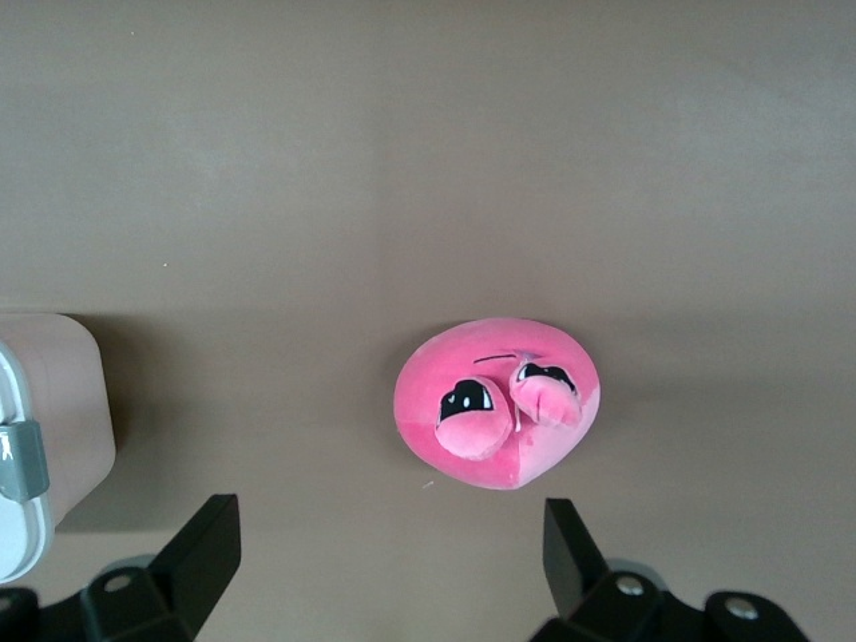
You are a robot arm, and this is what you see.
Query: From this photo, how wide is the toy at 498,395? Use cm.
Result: 17.0
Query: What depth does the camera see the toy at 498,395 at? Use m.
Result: 0.373
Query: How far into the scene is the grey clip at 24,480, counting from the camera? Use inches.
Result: 16.4
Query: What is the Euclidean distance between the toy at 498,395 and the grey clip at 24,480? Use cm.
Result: 38.9
